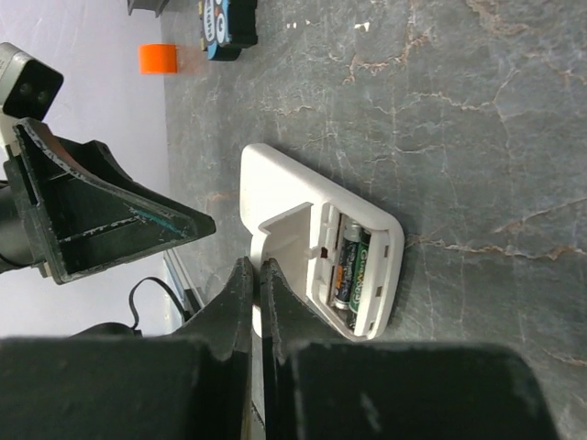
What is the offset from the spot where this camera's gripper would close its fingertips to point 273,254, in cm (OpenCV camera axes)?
(0.6, -0.5, -0.5)

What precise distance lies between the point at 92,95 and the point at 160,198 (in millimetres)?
394

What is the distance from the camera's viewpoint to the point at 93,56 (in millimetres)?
553

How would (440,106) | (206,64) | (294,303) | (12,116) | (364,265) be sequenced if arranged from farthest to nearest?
(206,64) → (12,116) → (364,265) → (440,106) → (294,303)

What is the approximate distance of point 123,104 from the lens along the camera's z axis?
59.0 cm

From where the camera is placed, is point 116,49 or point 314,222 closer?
point 314,222

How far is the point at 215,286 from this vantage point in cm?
40.8

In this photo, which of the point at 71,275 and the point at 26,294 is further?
the point at 26,294

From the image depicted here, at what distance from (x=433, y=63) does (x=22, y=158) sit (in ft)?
0.750

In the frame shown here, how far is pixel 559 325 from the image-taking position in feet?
0.341

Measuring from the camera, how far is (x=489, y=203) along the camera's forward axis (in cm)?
11.7

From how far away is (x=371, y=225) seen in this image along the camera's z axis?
0.144 m

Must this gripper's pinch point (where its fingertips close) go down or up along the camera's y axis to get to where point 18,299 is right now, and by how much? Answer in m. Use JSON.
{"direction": "down", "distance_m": 0.117}

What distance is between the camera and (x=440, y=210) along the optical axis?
133mm

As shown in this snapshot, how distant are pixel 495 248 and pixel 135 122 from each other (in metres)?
0.599

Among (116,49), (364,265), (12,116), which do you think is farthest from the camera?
(116,49)

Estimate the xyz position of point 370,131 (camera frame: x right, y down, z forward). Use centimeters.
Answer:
(3.0, -3.5, 16.0)

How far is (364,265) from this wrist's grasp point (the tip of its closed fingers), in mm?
40

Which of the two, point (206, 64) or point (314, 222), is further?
point (206, 64)

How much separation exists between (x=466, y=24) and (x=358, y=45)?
51mm

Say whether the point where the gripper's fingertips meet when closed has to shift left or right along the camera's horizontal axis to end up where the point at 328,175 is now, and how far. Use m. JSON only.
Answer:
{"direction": "right", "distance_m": 0.030}

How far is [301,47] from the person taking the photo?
0.199 metres

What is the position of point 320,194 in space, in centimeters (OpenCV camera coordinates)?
(1.1, -1.1, 16.9)

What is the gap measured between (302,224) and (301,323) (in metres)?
0.068

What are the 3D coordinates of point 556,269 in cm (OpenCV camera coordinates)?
(6.5, 1.2, 10.3)

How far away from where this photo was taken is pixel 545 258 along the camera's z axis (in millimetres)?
105

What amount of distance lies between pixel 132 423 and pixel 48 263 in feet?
0.766
